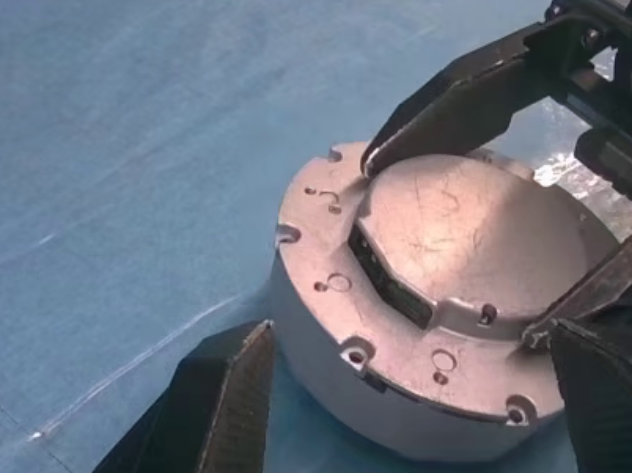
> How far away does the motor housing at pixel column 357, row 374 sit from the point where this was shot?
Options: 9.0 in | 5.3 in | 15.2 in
5.3 in
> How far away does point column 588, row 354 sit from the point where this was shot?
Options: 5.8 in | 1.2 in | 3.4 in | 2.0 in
3.4 in
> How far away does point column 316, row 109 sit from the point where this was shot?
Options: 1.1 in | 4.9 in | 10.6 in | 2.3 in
10.6 in
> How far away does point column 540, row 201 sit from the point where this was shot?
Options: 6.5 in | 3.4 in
6.5 in
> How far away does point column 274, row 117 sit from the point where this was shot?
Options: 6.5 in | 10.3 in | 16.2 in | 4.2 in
10.3 in
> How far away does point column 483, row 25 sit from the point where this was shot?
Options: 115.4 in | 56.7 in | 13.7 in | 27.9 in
13.7 in
